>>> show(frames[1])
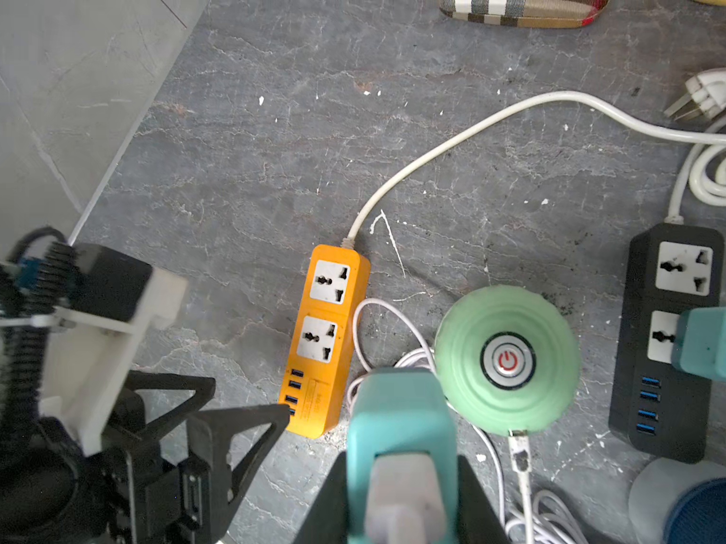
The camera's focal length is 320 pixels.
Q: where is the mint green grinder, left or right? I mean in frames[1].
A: right
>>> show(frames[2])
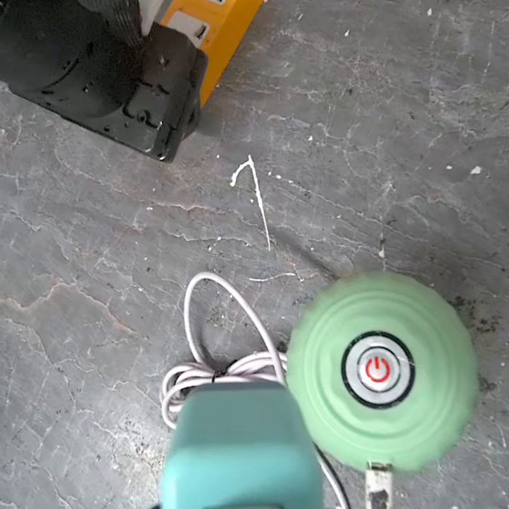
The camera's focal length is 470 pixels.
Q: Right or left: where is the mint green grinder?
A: right
